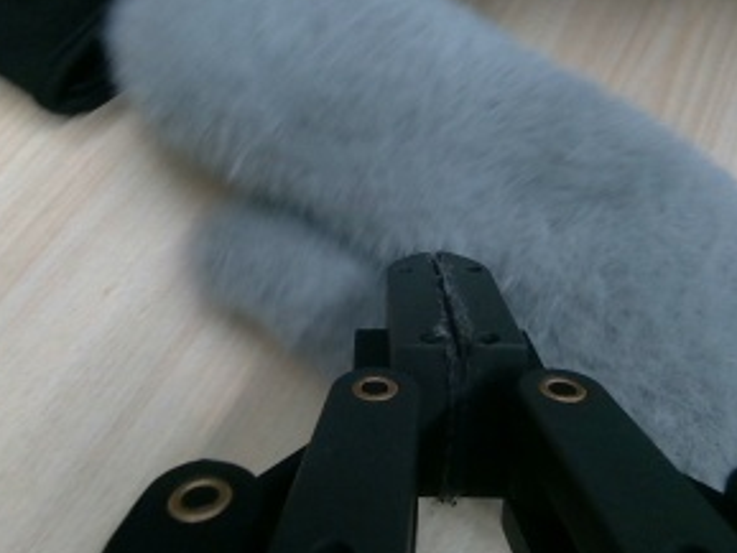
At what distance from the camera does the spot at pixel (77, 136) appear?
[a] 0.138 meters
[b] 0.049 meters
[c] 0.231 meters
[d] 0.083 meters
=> [a]
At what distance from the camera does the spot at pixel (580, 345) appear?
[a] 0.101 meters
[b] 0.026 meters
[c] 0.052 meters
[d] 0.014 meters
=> [a]
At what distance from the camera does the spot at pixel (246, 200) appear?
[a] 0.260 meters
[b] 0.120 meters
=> [b]
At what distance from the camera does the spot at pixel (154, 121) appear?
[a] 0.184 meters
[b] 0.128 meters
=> [b]
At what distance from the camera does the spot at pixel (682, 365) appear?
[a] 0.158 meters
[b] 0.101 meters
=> [b]
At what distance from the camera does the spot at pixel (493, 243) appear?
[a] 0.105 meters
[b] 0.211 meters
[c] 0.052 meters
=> [a]
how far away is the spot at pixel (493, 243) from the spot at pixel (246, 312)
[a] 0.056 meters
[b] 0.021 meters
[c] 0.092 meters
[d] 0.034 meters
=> [a]
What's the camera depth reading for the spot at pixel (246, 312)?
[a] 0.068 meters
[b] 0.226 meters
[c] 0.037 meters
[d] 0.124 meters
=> [d]
